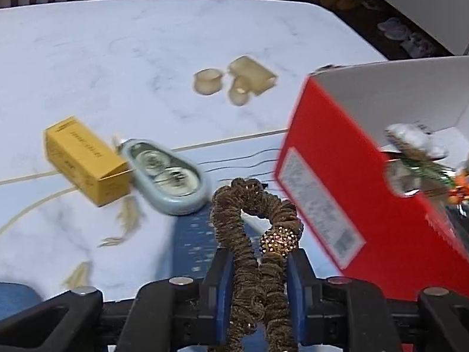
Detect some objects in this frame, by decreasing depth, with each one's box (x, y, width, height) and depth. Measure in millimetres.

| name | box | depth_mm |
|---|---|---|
| beige plastic cap | [228, 76, 23, 30] | 459 |
| beige plastic cap | [194, 68, 29, 27] | 457 |
| yellow box | [44, 117, 88, 89] | 316 |

